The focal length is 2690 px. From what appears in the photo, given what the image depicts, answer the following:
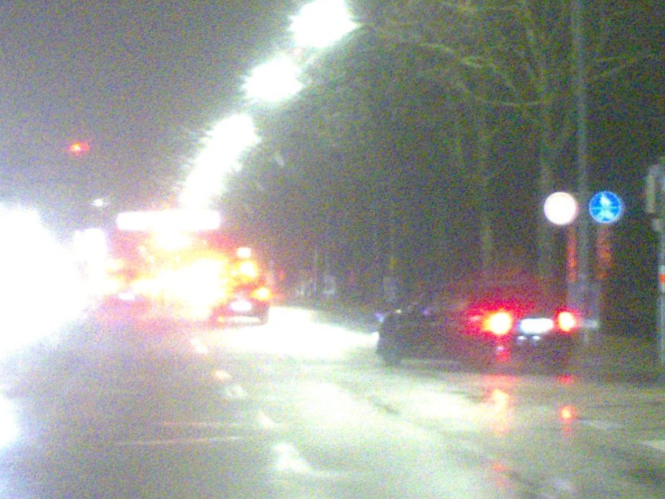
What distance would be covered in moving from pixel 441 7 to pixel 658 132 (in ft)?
20.8

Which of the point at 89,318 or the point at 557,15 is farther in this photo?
the point at 557,15

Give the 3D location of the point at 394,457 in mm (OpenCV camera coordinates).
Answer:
(523, 1726, 22538)

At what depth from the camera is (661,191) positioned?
53.0 metres

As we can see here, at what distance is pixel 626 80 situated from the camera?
53.1 meters

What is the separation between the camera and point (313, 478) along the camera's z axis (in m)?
19.6

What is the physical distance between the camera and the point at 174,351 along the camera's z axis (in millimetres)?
42282

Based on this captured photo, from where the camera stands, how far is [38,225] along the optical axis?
4210 centimetres

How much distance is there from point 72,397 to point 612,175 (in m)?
15.1

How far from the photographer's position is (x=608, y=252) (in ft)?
174

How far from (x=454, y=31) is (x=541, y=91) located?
8.63 ft

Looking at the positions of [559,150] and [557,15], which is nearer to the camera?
[559,150]

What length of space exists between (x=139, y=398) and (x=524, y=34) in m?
21.5

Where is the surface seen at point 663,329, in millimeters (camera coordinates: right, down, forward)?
(6475, 1564, 52989)

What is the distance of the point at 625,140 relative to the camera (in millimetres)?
53106

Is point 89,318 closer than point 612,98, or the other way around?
point 89,318

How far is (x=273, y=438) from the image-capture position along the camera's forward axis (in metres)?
24.1

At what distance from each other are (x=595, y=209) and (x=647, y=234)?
1.12m

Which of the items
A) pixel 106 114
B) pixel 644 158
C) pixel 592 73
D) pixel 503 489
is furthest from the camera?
pixel 592 73

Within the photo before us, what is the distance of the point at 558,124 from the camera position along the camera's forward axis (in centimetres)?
5330

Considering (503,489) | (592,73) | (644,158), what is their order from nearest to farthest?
(503,489) < (644,158) < (592,73)

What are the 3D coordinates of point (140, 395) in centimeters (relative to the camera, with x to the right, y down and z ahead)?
(-300, 227, 4206)

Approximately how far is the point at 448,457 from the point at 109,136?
21.2 metres
